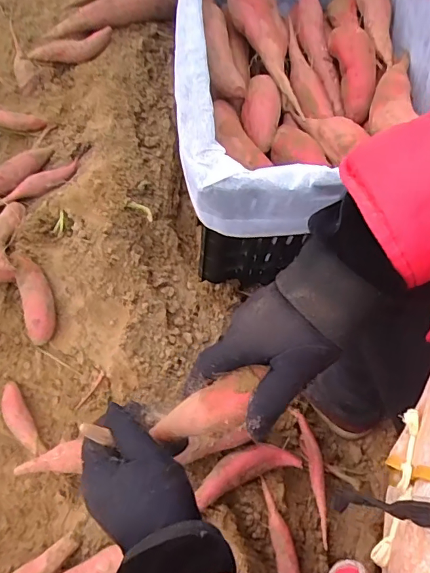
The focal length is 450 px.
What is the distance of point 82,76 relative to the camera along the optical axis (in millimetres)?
773

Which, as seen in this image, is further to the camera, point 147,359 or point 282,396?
point 147,359

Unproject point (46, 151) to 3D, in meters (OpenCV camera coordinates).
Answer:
(-0.267, -0.214, 0.719)

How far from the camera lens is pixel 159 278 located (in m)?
0.650

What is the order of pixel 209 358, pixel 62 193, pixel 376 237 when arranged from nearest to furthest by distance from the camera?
pixel 376 237
pixel 209 358
pixel 62 193

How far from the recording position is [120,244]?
62.8cm

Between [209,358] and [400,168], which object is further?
[209,358]

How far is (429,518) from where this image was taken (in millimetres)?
193

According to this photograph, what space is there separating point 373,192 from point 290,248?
350mm

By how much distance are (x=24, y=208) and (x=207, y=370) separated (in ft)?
1.552

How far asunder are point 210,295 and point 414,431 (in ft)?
1.349

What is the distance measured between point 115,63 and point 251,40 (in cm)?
24.5

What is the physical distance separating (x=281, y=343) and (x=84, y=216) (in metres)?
0.431

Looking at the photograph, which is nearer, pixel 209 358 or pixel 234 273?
pixel 209 358

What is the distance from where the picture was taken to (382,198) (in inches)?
10.76

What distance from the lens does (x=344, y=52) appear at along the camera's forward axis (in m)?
0.639

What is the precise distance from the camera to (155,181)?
0.705m

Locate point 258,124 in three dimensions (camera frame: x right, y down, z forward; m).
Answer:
(0.057, -0.211, 0.590)

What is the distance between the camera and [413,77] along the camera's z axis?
2.088ft

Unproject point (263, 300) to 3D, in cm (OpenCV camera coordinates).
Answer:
(3.3, 1.0, 30.8)

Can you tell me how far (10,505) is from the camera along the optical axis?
549 millimetres

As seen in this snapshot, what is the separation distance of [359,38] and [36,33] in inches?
22.54

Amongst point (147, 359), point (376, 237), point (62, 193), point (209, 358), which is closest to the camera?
point (376, 237)
